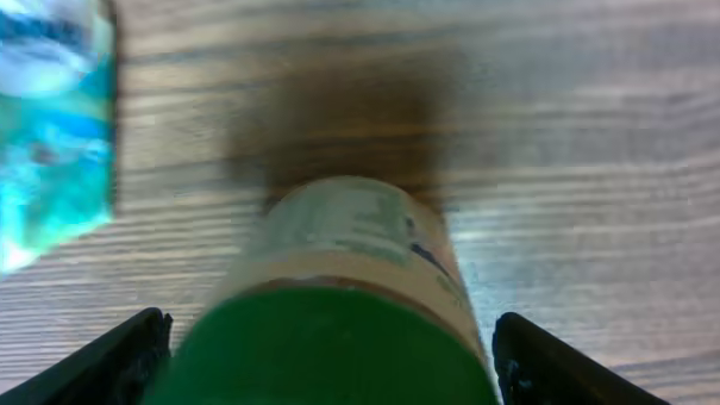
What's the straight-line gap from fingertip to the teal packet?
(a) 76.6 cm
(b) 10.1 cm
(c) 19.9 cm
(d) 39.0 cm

b

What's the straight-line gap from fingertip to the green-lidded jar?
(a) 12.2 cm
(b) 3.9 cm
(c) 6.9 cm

b

